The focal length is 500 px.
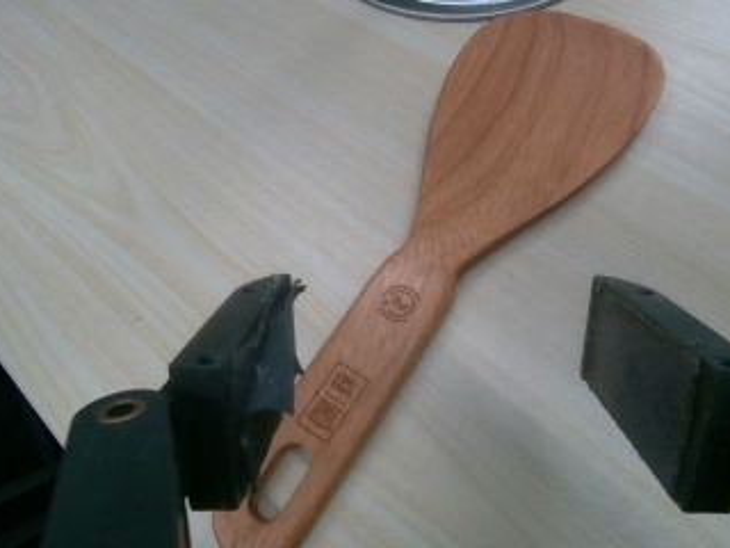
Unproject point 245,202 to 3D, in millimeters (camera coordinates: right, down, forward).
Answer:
(-43, -26, 183)

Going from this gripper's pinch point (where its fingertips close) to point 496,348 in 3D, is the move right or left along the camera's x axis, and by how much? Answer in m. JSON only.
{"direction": "right", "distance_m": 0.023}

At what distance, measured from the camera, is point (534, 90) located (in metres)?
0.186

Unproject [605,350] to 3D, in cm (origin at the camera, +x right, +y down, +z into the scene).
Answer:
(4.5, 1.4, 9.1)

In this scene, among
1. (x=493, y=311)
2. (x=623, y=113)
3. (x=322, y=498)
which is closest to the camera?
(x=322, y=498)

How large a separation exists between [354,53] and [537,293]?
131 millimetres

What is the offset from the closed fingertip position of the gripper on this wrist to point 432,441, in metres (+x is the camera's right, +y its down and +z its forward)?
(0.003, 0.040, 0.023)

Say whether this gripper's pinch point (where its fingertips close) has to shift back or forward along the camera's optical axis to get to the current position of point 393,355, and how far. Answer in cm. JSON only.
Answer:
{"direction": "forward", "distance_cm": 3.1}

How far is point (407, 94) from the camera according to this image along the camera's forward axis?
197mm

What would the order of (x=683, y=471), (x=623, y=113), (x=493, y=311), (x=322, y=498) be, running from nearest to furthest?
1. (x=683, y=471)
2. (x=322, y=498)
3. (x=493, y=311)
4. (x=623, y=113)

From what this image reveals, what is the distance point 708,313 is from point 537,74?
0.356 ft

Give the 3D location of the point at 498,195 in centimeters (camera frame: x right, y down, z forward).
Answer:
(4.5, -2.6, 16.3)

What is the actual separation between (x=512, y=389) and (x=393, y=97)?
12.3cm

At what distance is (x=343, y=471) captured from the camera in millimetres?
132

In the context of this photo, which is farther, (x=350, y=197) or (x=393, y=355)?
(x=350, y=197)

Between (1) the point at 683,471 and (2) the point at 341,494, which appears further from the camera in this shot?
(2) the point at 341,494

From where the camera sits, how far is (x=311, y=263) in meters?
0.167

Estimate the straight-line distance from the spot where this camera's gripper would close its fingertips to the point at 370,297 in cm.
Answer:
4.2

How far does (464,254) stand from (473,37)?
10.6 cm

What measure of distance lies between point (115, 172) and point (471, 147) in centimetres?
13.7

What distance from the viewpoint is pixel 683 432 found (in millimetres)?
68

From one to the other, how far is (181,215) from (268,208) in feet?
0.106

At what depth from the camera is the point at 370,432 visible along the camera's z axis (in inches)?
5.36

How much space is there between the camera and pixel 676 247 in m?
0.151

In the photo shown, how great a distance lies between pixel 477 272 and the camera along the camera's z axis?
0.157 m

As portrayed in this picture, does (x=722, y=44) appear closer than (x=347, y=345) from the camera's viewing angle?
No

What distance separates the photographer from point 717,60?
0.605ft
